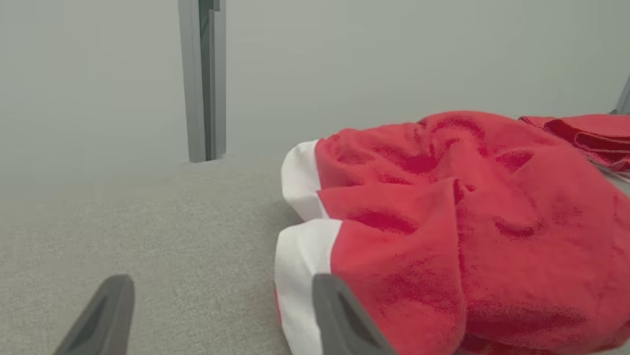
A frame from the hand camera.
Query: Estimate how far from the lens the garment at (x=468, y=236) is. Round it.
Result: Depth: 8 inches.
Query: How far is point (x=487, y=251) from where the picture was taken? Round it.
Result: Approximately 8 inches.
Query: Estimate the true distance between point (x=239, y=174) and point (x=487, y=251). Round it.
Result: About 10 inches apart.
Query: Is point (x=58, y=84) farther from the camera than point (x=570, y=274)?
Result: yes
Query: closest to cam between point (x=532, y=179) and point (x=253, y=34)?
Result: Point (x=532, y=179), I think.
